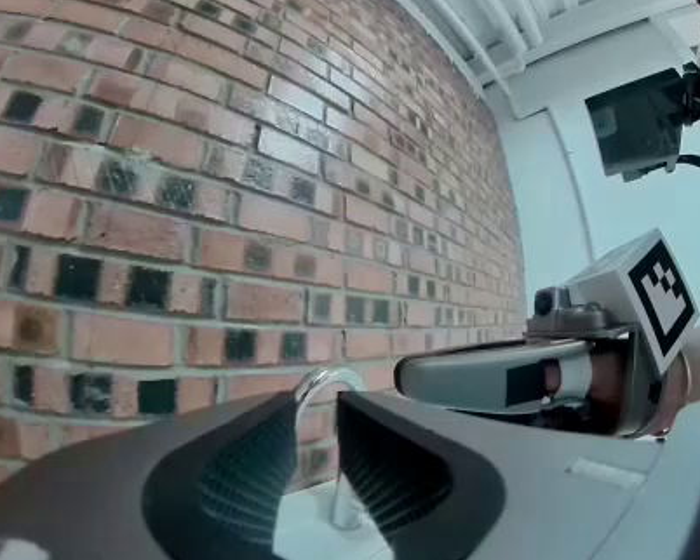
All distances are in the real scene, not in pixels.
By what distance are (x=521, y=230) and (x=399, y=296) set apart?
1263mm

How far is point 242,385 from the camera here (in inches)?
12.13

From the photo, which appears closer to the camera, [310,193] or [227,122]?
[227,122]

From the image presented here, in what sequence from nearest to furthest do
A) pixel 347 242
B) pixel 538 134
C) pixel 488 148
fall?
pixel 347 242, pixel 488 148, pixel 538 134

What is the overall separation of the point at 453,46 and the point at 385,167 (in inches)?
65.21

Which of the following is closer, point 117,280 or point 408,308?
point 117,280

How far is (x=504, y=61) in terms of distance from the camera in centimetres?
124.3

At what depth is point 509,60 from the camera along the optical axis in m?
1.22

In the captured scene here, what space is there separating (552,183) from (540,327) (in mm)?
1656

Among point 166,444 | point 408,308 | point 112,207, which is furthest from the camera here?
point 408,308

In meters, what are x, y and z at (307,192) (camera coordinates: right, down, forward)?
(-0.067, -0.141, 0.402)

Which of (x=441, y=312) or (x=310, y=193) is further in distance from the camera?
(x=441, y=312)

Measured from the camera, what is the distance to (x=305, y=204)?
39.7cm

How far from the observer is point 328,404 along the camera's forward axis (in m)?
0.40

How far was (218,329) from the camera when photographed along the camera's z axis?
0.29m

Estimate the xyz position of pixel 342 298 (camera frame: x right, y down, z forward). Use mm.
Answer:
(-13, 30, 433)

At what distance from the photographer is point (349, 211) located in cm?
46.3

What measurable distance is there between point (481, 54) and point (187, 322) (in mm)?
1780

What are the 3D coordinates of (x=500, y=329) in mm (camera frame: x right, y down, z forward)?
(604, 200, 994)

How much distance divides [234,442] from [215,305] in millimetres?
255

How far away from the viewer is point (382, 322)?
1.637 feet

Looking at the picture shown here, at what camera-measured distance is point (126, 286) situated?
0.22 meters

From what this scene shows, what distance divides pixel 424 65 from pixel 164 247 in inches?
43.57
